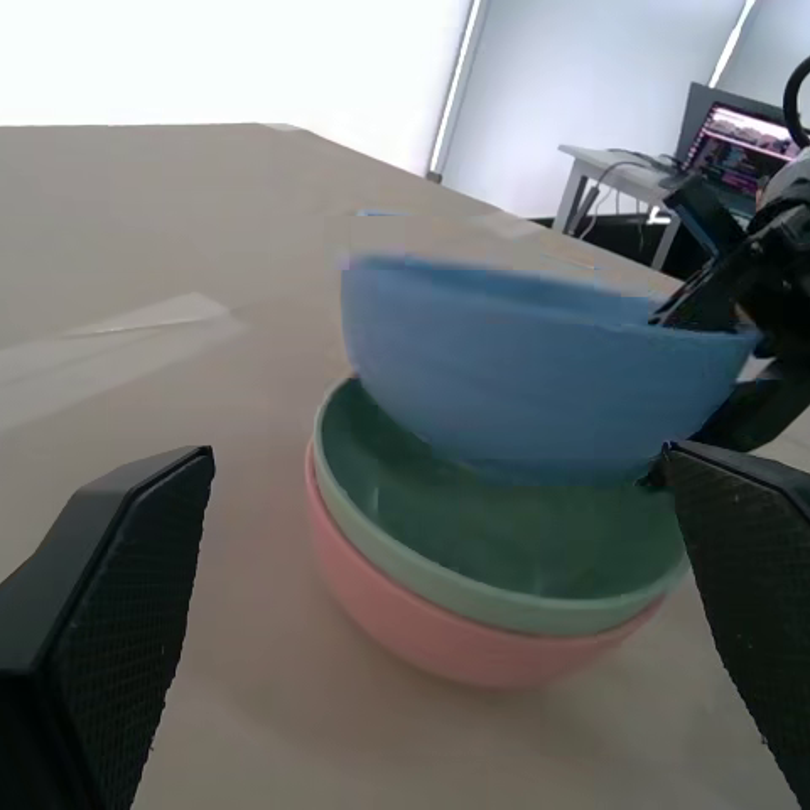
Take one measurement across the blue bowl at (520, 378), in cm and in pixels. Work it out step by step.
Real span ~ 11.1 cm
Edges: (347, 347), (710, 413)
Span in the image = sqrt((710 - 347)**2 + (413 - 347)**2) = 369 px
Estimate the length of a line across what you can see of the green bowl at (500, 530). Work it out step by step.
Real span ~ 10.6 cm
Edges: (316, 463), (666, 592)
Span in the image = sqrt((666 - 316)**2 + (592 - 463)**2) = 373 px
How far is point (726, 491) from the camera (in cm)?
8.5
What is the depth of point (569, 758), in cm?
21.3
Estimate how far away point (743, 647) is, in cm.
8.1
